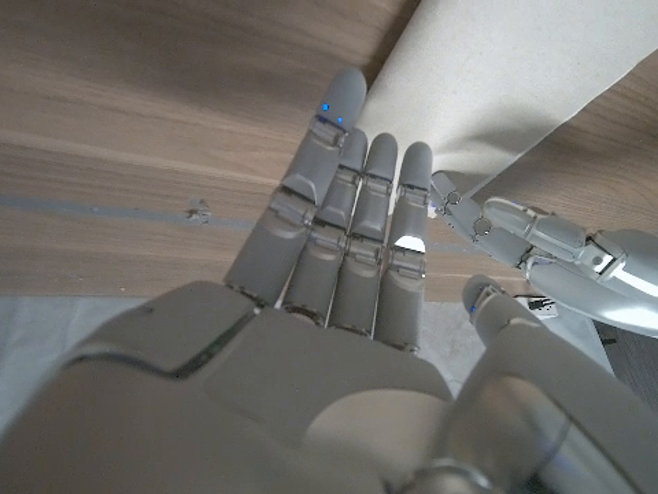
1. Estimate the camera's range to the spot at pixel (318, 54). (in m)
I'd say 0.163 m.
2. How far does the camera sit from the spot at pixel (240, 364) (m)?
0.062 m.
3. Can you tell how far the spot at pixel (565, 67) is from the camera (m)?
Roughly 0.163 m from the viewpoint.
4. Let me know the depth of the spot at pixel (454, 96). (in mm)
Its depth is about 182 mm.
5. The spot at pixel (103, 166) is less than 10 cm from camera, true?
no
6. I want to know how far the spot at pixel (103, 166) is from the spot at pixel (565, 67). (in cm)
That's roughly 30.5 cm.
